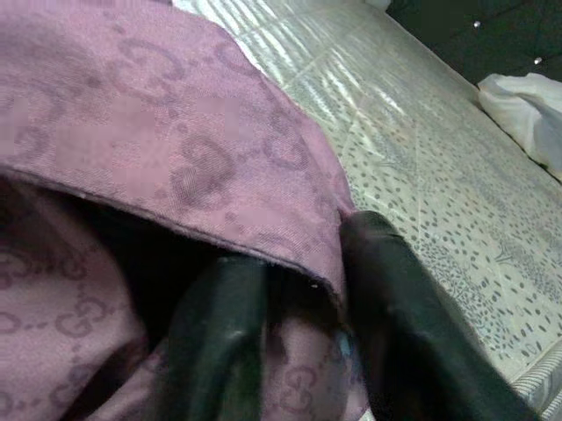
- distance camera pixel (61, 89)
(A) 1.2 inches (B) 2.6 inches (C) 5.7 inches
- B
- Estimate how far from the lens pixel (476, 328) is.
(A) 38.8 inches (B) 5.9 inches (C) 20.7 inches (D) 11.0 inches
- D
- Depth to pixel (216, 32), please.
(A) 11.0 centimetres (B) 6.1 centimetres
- A
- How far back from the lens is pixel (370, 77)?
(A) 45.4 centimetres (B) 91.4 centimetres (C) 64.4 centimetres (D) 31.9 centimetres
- C
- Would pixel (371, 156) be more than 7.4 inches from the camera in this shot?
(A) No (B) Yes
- B
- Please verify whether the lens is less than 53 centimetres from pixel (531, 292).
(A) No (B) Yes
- B
